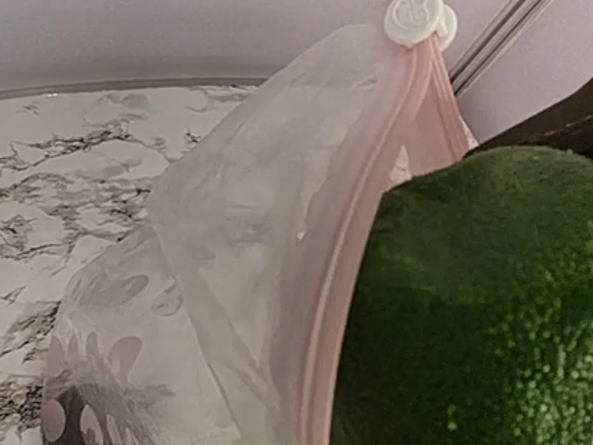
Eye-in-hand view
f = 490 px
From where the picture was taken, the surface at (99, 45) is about 46.2 cm away.
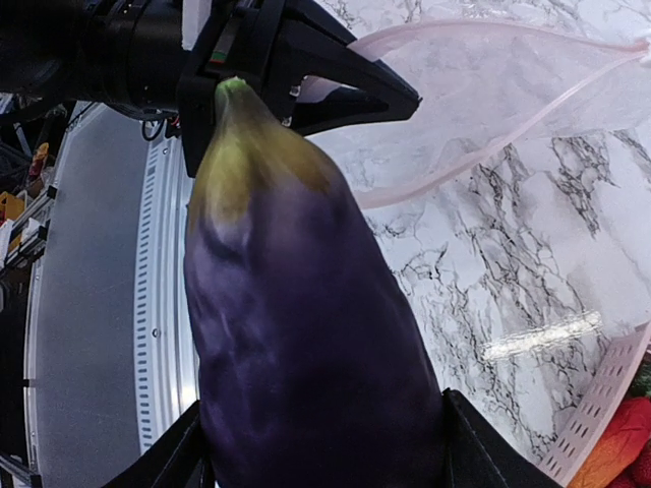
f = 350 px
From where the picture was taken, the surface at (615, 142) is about 23.7 cm away.
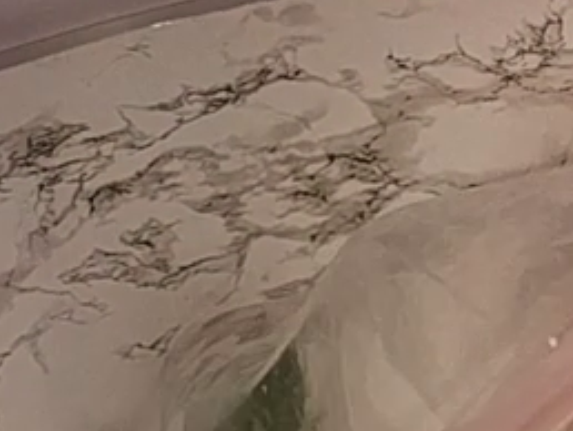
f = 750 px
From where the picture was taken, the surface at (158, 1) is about 51.2 cm away.
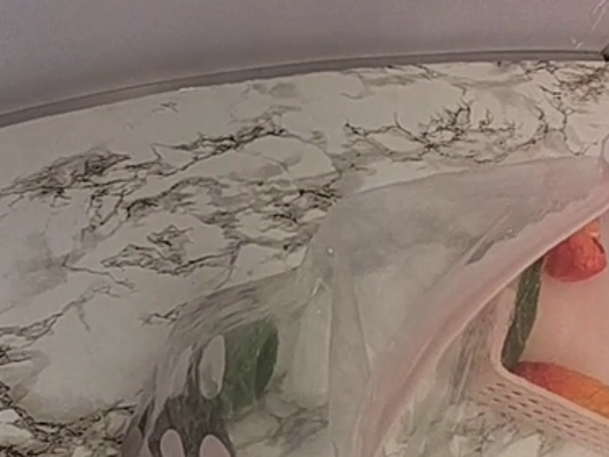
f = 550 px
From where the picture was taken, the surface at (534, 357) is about 40.2 cm away.
